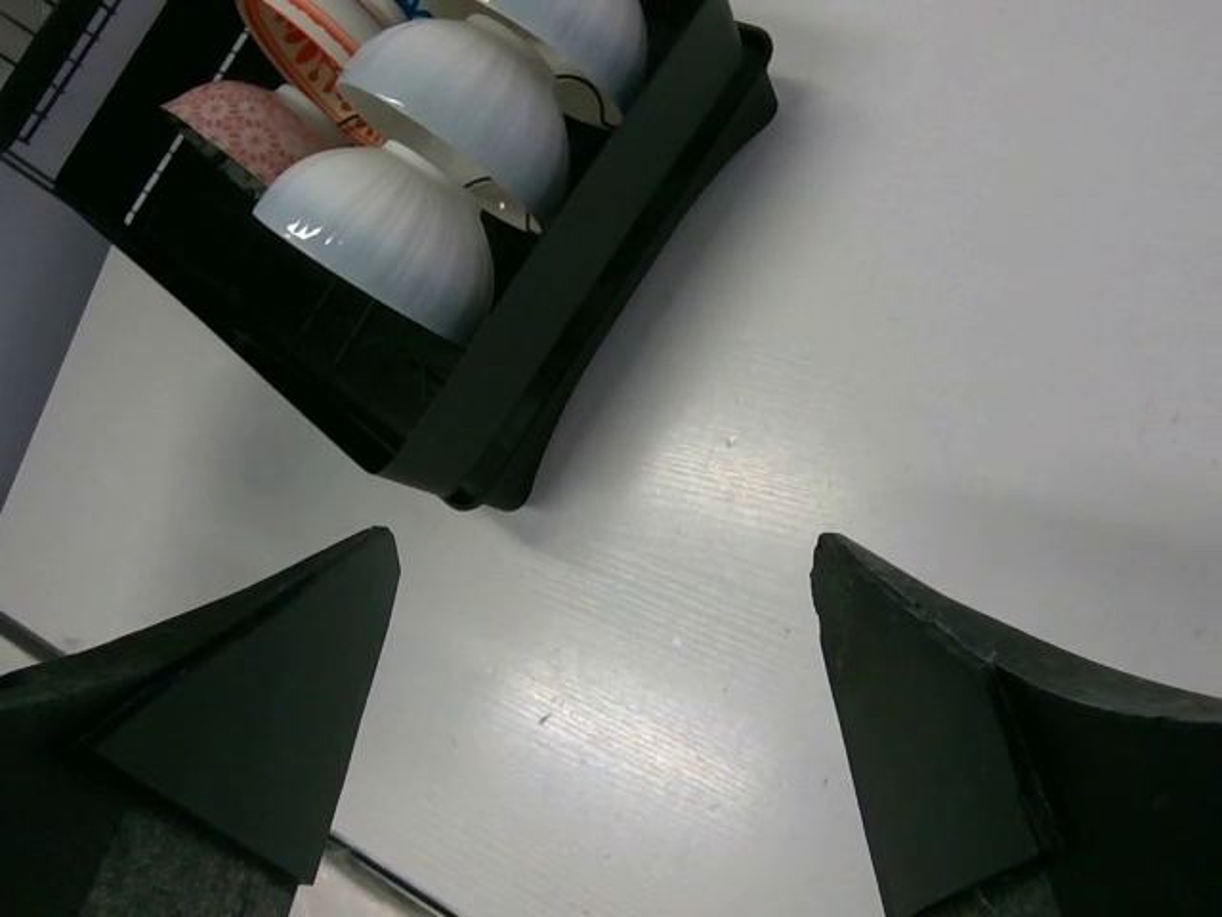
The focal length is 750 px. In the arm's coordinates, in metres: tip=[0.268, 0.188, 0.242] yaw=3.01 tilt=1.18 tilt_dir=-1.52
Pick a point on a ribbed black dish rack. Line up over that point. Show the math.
Ribbed black dish rack: pixel (451, 421)
Going straight down, the gripper lands at: (820, 615)
Gap right in the image ≈ -0.145 m
Gap up in the image ≈ 0.086 m
Image right, in the arm's axes = (cos(yaw), sin(yaw)) = (cos(3.01), sin(3.01)) = (-0.991, 0.131)
Image up, in the arm's axes = (-sin(yaw), cos(yaw)) = (-0.131, -0.991)
Move = gap right * image right + gap up * image up = -0.145 * (-0.991, 0.131) + 0.086 * (-0.131, -0.991) = (0.132, -0.104) m
Goal = tip + move = (0.268, 0.188) + (0.132, -0.104) = (0.400, 0.084) m
Distance to move = sqrt(0.132^2 + (-0.104)^2) = 0.168 m
Lined up before the move (within 0.02 m)? 0.168 >= 0.02, so no
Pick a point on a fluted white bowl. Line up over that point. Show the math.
Fluted white bowl: pixel (379, 218)
Going straight down, the gripper lands at: (820, 615)
Gap right in the image ≈ -0.148 m
Gap up in the image ≈ 0.161 m
Image right, in the arm's axes = (cos(yaw), sin(yaw)) = (cos(3.01), sin(3.01)) = (-0.991, 0.131)
Image up, in the arm's axes = (-sin(yaw), cos(yaw)) = (-0.131, -0.991)
Move = gap right * image right + gap up * image up = -0.148 * (-0.991, 0.131) + 0.161 * (-0.131, -0.991) = (0.126, -0.179) m
Goal = tip + move = (0.268, 0.188) + (0.126, -0.179) = (0.394, 0.009) m
Distance to move = sqrt(0.126^2 + (-0.179)^2) = 0.219 m
Lined up before the move (within 0.02 m)? 0.219 >= 0.02, so no
